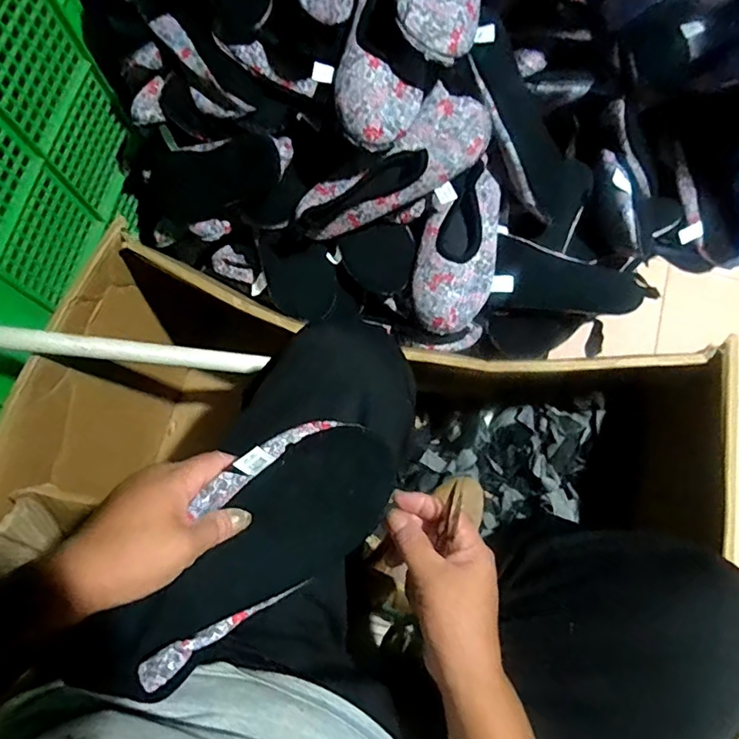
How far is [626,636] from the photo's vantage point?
1.441 feet

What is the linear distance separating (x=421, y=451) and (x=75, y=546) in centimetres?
56.3

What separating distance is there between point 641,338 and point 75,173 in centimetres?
89.1

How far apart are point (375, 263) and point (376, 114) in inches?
7.31

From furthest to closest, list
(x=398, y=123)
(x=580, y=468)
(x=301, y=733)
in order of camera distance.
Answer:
(x=580, y=468) > (x=398, y=123) > (x=301, y=733)

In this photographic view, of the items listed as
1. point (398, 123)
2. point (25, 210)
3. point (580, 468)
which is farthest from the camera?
point (580, 468)

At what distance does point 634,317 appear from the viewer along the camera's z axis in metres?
0.90

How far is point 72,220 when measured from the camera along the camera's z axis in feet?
2.42

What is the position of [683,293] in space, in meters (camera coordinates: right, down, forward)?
(0.537, -0.131, 0.914)

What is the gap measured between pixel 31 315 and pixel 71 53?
1.099 ft

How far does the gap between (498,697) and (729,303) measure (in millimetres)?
850

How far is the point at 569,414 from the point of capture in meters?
0.75

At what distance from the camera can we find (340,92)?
589mm

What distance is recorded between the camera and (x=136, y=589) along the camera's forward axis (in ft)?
1.06

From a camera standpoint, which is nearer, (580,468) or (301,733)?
(301,733)

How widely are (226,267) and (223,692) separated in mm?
556

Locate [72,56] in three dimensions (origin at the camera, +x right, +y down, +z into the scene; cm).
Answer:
(-37.5, -39.6, 68.3)

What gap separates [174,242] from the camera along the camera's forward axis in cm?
83.1

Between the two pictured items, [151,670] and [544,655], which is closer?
[151,670]

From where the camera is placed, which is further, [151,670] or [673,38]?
[673,38]

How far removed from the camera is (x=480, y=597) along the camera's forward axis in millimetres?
362

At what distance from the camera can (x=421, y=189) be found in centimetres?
64.0

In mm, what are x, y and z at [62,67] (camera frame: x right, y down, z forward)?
(-384, -378, 675)
